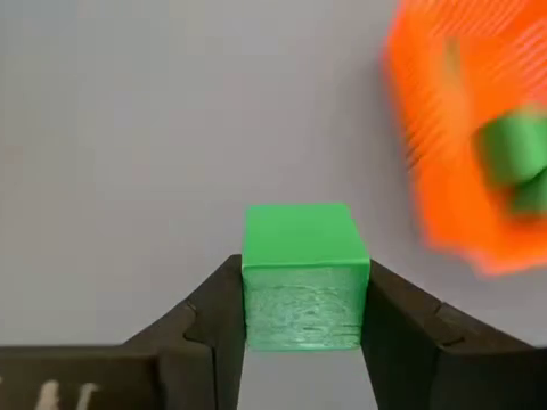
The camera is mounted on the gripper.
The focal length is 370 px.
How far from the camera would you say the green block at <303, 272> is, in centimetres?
8.4
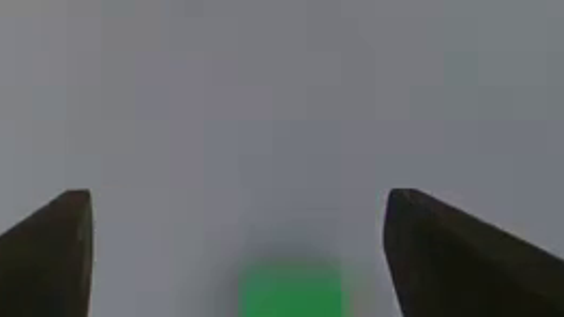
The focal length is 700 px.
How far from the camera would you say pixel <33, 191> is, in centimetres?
20.5
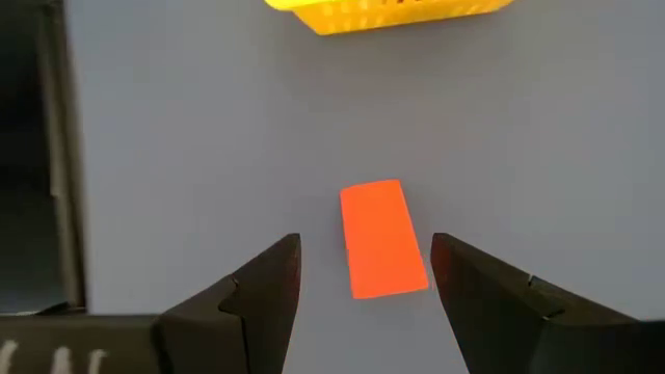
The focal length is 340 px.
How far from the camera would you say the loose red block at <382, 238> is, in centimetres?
13.8
